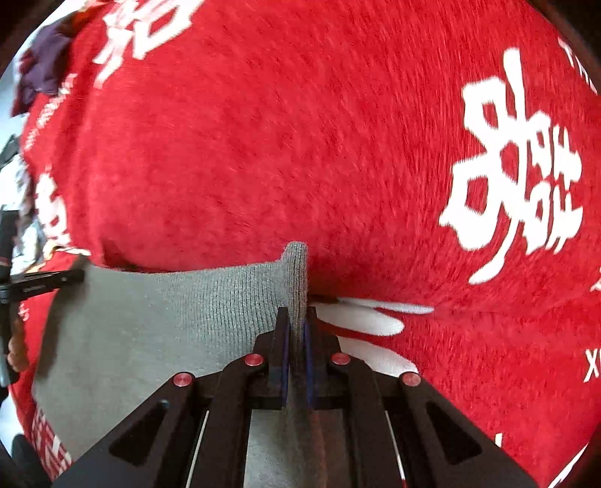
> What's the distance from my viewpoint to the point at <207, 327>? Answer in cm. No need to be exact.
15 centimetres.
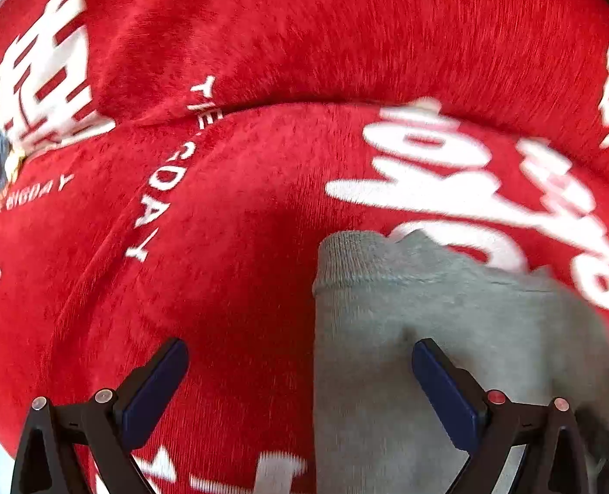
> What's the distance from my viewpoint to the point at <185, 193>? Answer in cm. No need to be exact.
23 centimetres.
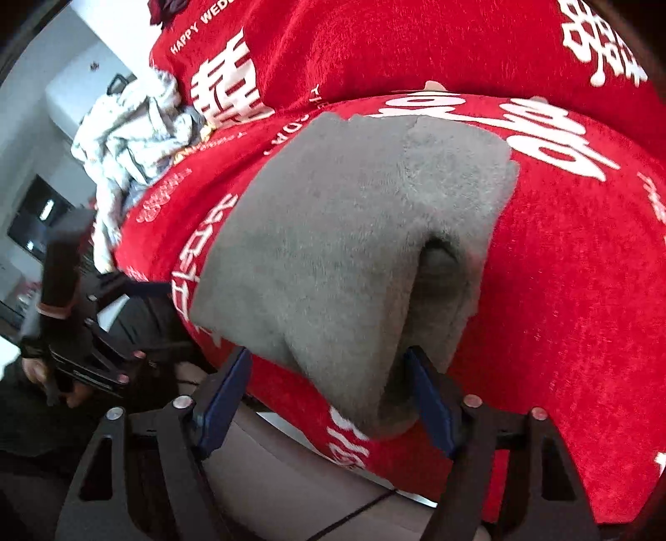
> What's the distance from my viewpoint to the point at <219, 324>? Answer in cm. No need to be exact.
19 centimetres.
